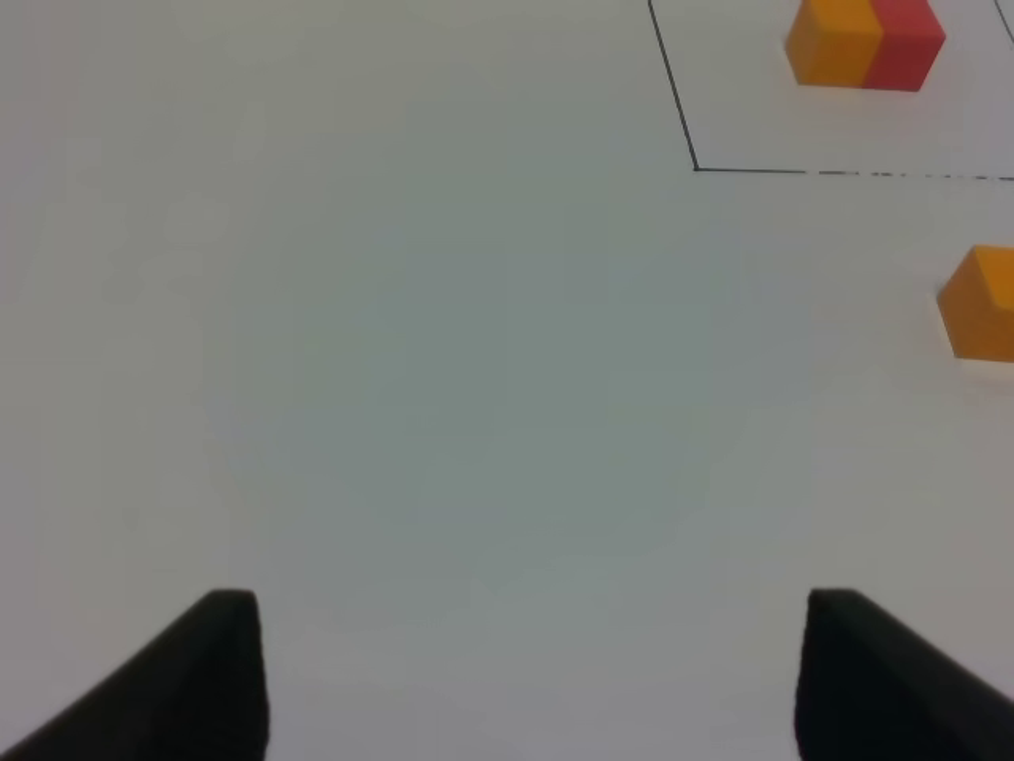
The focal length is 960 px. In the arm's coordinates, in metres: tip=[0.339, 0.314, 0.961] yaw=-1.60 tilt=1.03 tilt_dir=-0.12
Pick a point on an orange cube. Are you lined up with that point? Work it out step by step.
Orange cube: pixel (983, 300)
Going straight down, the gripper lands: below the image
Gap right in the image: about 0.250 m
Gap up in the image: about 0.246 m
Image right, in the arm's axes = (cos(yaw), sin(yaw)) = (cos(-1.60), sin(-1.60)) = (-0.029, -1.000)
Image up, in the arm's axes = (-sin(yaw), cos(yaw)) = (1.000, -0.029)
Move = gap right * image right + gap up * image up = 0.250 * (-0.029, -1.000) + 0.246 * (1.000, -0.029) = (0.239, -0.257) m
New position = tip + move = (0.339, 0.314) + (0.239, -0.257) = (0.578, 0.057) m
Length of the move = sqrt(0.239^2 + (-0.257)^2) = 0.351 m
Lined up (within 0.02 m)? 0.351 >= 0.02, so no
